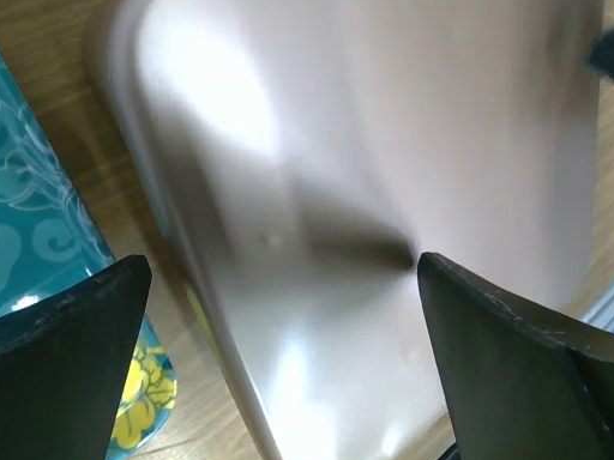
- measured depth of the spot at 79,89: 15 cm
- closer one (the spot at 425,412, the spot at 92,7): the spot at 92,7
- the spot at 542,115 distance from lens: 16 cm
- line length the spot at 79,89 to the spot at 116,300: 7 cm
- lens-to-spot at 217,333 distance: 13 cm
- closest to lens, the spot at 272,416 or the spot at 116,300: the spot at 116,300
